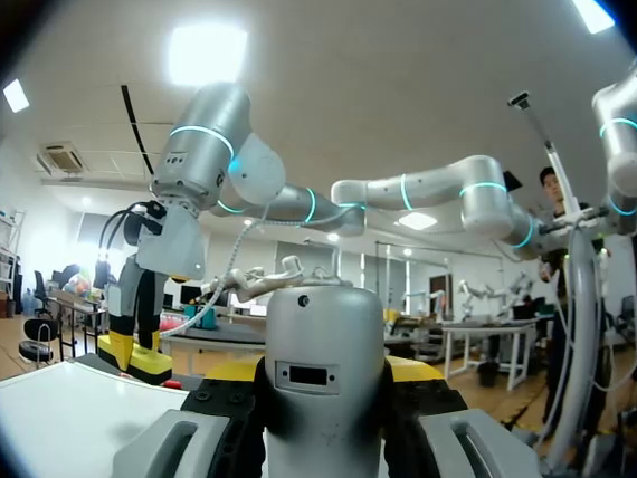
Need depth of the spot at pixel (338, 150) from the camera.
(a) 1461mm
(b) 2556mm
b
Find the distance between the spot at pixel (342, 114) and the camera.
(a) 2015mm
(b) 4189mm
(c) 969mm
a
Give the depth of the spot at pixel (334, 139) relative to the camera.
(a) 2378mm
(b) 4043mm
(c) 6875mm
a
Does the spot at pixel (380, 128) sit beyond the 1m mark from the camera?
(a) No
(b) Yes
b
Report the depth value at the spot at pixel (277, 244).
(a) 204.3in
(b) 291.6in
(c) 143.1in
a
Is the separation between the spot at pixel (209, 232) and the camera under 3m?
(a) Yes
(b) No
b
